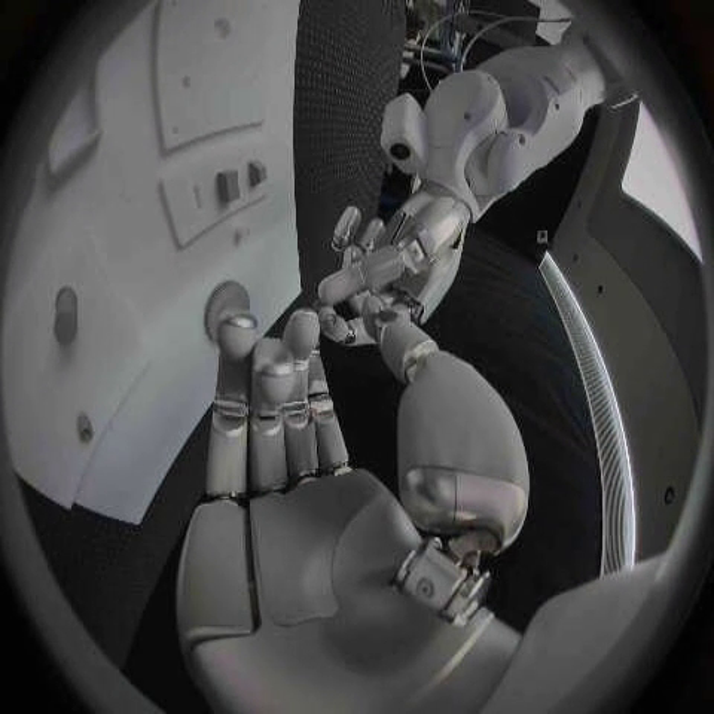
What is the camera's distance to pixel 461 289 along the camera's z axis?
130.1cm

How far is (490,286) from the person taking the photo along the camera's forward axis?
1.40 metres

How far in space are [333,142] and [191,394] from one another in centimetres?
36.6

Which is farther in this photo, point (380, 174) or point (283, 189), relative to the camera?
point (380, 174)

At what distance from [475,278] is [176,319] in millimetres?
1806

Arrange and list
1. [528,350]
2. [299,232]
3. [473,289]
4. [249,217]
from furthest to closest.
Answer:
[473,289]
[528,350]
[299,232]
[249,217]

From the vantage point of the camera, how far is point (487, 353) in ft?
3.29

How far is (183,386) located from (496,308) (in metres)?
1.70

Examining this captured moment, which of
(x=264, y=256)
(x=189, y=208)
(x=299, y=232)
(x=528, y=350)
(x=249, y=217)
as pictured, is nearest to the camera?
(x=189, y=208)

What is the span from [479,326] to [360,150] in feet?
3.72

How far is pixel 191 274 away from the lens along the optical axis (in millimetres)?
144

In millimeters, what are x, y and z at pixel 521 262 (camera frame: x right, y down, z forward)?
(2150, -939, 1869)

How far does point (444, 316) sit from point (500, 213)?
2.05 meters

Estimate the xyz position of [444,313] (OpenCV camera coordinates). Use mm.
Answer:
(566, -205, 1132)

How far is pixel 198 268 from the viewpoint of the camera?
149 mm

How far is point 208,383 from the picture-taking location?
0.21 m

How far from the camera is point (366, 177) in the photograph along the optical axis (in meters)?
0.42

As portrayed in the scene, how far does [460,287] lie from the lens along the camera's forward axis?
1312 millimetres

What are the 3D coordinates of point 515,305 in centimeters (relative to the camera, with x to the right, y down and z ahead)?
(138.3, -33.3, 132.4)

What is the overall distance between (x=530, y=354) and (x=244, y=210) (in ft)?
5.31

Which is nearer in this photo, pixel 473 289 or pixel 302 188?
pixel 302 188

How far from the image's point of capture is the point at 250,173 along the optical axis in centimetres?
15.1

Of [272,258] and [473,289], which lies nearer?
[272,258]
